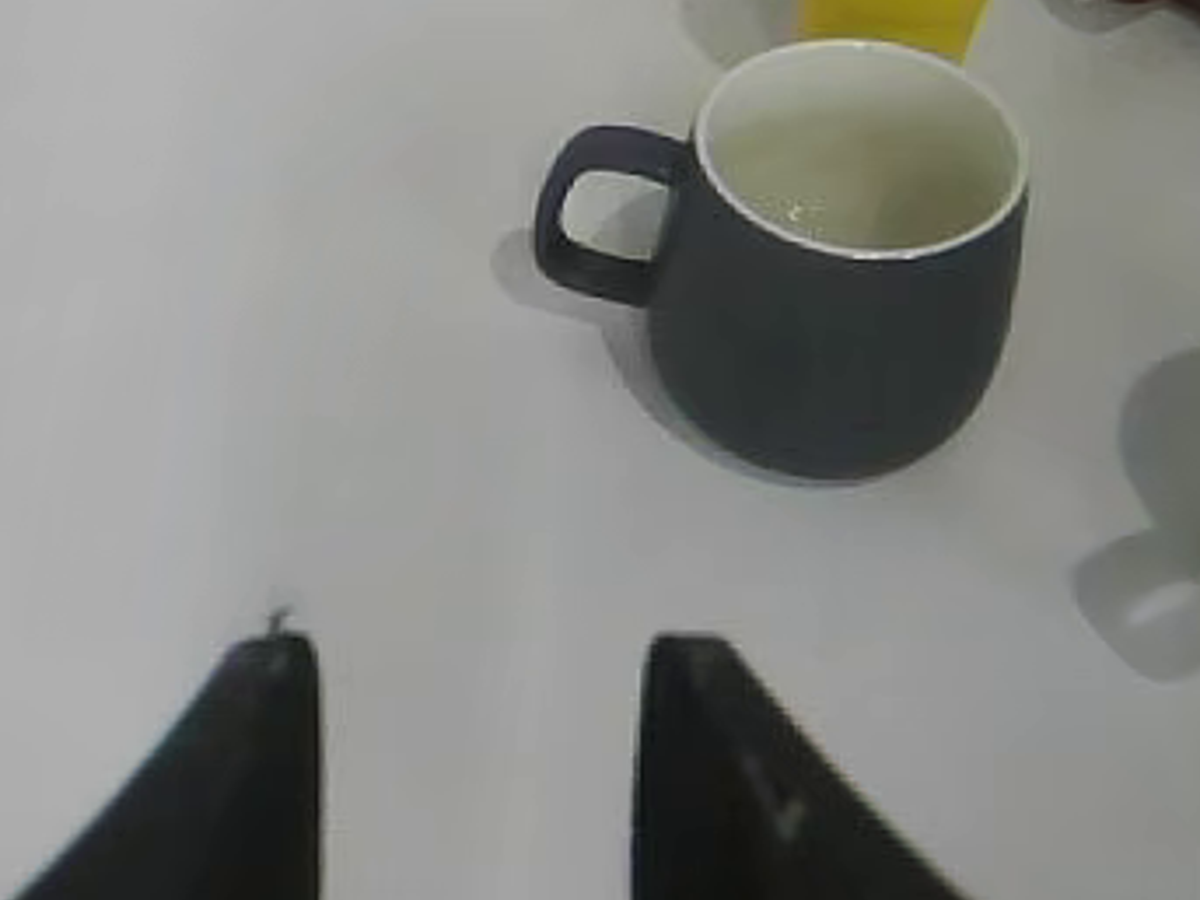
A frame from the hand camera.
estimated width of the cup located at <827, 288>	10.6 cm.
